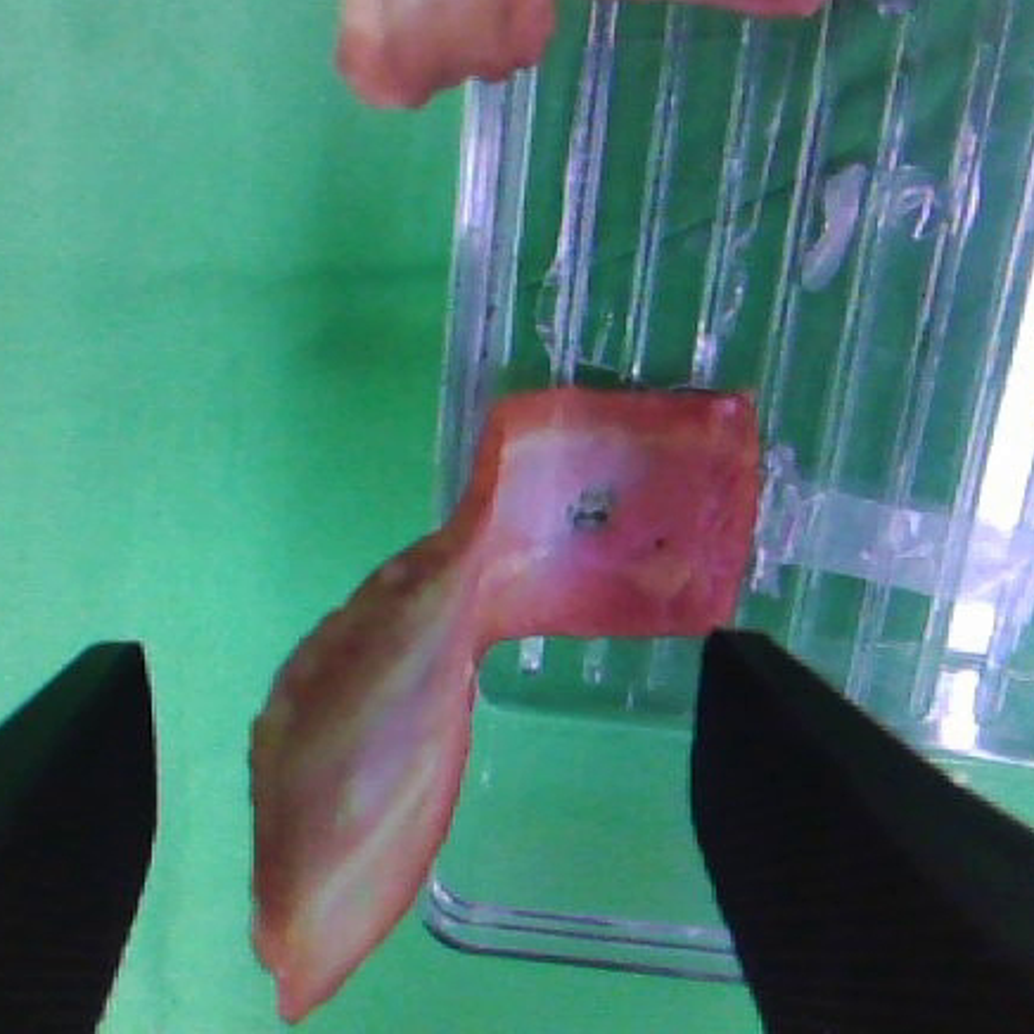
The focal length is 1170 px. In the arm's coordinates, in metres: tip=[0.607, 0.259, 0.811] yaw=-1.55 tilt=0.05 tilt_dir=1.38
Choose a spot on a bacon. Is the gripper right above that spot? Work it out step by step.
Bacon: pixel (603, 518)
Where the gripper would land: (419, 690)
Error right in the image ≈ 0.028 m
Error up in the image ≈ -0.010 m (as if seen from straight overhead; perspective puts the point's pixel above the landing spot)
Image right, in the arm's axes = (cos(yaw), sin(yaw)) = (cos(-1.55), sin(-1.55)) = (0.021, -1.000)
Image up, in the arm's axes = (-sin(yaw), cos(yaw)) = (1.000, 0.021)
Move = error right × image right + error up × image up = 0.028 × (0.021, -1.000) + (-0.010) × (1.000, 0.021) = (-0.009, -0.028) m
Goal = tip + move = (0.607, 0.259) + (-0.009, -0.028) = (0.598, 0.231) m
Length of the move = √((-0.009)² + (-0.028)²) = 0.029 m
Lined up (within 0.02 m)? 0.029 ≥ 0.02, so no
